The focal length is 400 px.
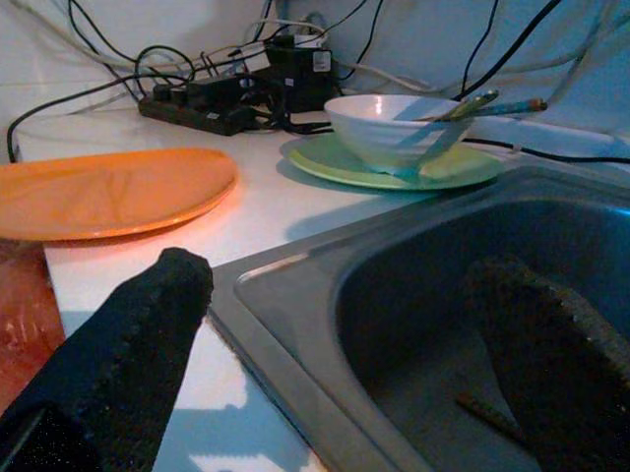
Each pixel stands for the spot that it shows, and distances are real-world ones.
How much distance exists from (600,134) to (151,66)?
757 mm

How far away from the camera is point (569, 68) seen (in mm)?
455

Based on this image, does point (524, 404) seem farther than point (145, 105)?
No

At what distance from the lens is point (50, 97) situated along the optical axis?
0.71 m

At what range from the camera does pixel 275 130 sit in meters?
0.63

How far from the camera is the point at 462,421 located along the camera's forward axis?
0.36 m

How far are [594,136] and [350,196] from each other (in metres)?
0.31

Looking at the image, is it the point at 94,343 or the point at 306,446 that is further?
the point at 306,446

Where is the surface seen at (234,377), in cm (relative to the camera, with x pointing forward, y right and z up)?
(18.2, -3.6, -6.9)

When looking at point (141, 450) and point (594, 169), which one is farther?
point (594, 169)

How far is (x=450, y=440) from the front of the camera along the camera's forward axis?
348mm

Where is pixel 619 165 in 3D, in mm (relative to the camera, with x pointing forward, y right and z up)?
(444, 347, 71)

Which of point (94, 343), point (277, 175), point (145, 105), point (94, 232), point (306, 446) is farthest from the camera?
point (145, 105)

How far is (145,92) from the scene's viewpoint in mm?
772

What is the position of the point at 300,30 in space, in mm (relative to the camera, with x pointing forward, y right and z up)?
(808, -25, 406)

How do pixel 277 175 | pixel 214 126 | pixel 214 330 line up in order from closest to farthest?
pixel 214 330 < pixel 277 175 < pixel 214 126

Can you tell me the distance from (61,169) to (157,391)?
0.44 meters

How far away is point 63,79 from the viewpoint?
708mm

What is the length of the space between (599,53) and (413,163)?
9.62 inches

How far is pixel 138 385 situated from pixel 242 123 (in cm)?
58.4

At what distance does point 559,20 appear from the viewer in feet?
1.44

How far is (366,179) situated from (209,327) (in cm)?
23.8

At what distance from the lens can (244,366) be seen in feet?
0.62
